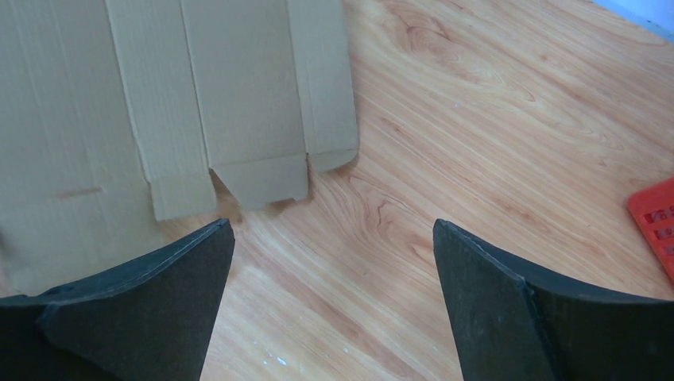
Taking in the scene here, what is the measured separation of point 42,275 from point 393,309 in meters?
0.252

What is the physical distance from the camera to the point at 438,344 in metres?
0.284

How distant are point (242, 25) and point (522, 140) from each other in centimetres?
28.3

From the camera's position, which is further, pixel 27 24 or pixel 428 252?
pixel 428 252

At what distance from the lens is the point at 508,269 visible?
3.49 inches

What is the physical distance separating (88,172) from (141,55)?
9.6cm

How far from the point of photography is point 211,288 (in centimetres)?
12.4

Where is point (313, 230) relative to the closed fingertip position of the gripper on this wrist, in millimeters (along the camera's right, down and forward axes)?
(-12, 20, 160)

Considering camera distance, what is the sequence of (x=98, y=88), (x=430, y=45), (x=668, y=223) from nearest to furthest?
(x=98, y=88) → (x=668, y=223) → (x=430, y=45)

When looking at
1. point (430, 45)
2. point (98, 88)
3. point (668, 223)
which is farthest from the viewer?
point (430, 45)

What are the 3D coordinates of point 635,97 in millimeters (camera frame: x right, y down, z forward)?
(308, -93, 345)

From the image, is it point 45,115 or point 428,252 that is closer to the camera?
point 45,115

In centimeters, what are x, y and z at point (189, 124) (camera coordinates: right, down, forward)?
(-11.6, -5.2, 27.4)

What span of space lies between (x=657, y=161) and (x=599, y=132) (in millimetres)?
58

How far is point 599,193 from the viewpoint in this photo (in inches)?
12.52

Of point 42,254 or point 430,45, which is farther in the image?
point 430,45

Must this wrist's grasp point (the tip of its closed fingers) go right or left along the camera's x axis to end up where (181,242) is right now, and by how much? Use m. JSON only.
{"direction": "left", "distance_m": 0.045}

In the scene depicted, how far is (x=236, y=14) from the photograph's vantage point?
11.53 inches

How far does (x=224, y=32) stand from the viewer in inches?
11.28

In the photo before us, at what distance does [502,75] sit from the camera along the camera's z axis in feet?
1.156

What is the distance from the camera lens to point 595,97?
345 mm

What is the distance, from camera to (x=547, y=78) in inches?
13.82

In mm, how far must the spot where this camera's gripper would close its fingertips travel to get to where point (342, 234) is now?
162

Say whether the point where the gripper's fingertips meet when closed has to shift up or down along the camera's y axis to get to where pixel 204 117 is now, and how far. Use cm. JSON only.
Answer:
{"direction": "up", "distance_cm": 7.6}

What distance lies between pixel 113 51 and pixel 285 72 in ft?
0.436

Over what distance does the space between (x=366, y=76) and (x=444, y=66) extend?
0.275ft

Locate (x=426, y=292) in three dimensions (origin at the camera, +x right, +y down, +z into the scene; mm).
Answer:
(80, 90, 295)
